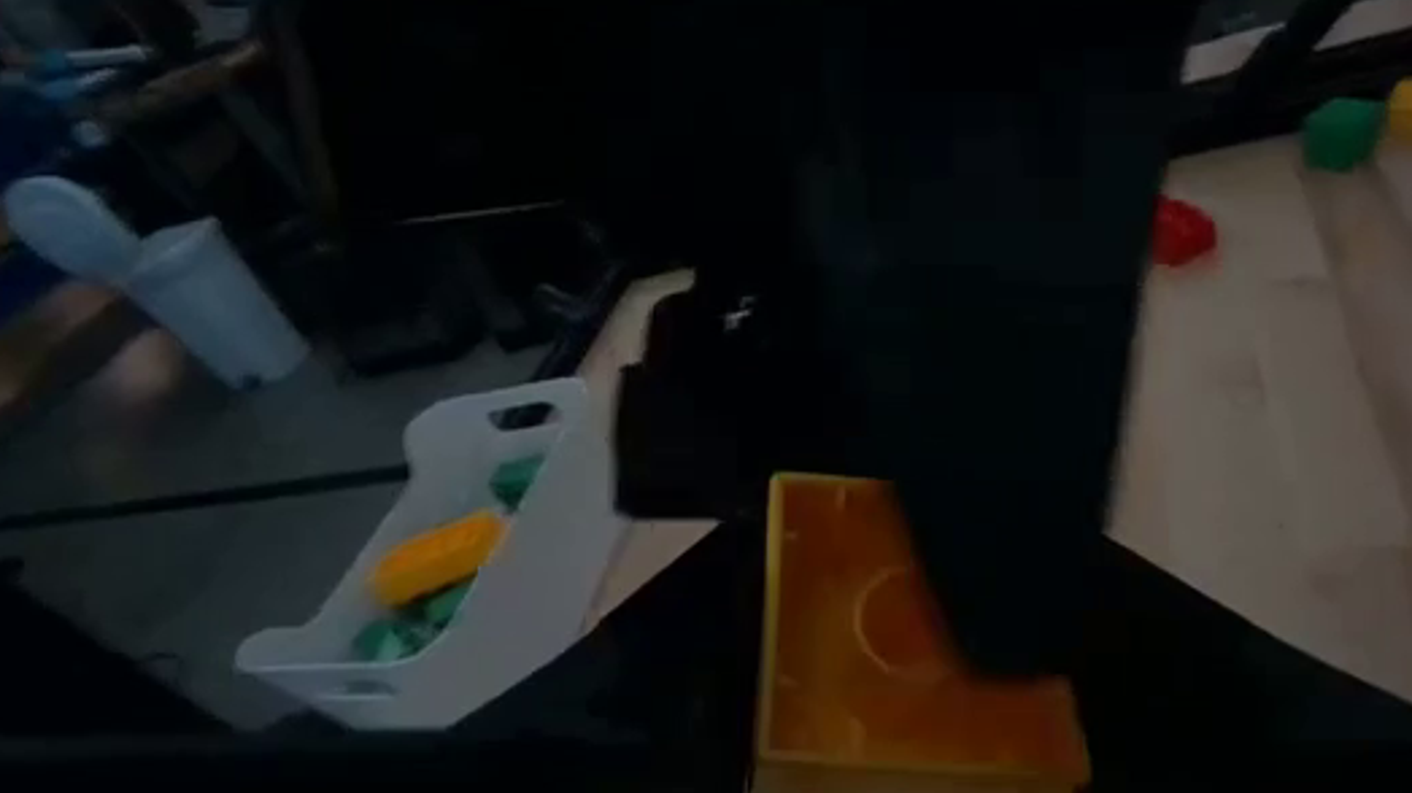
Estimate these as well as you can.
width (the green block near (1343,125)): 4.3 cm
